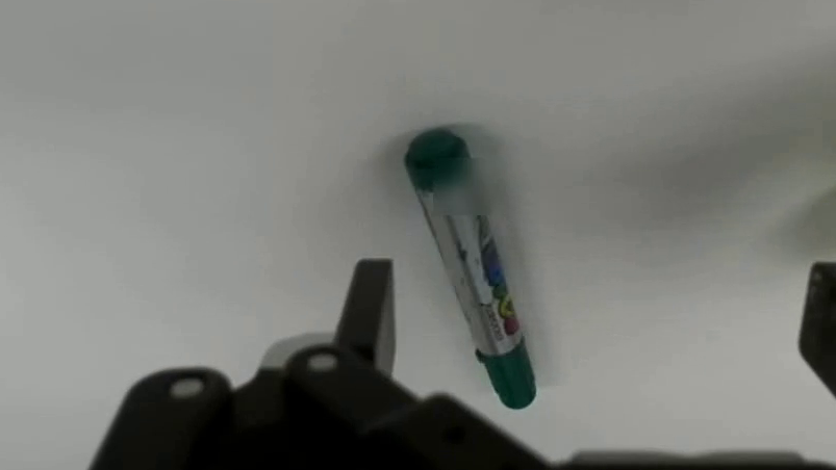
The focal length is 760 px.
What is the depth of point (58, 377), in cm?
30.5
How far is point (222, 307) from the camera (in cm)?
28.1
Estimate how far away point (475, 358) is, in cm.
29.3
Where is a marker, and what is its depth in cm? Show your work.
Location: (475, 279)
Opposite edges: (450, 278), (503, 258)
Size in pixels = √((503 − 450)² + (278 − 258)²) = 57 px
Actual size ≈ 1.9 cm
Distance = focal length × actual size / size in pixels = 760 × 1.9 / 57 = 25.3 cm
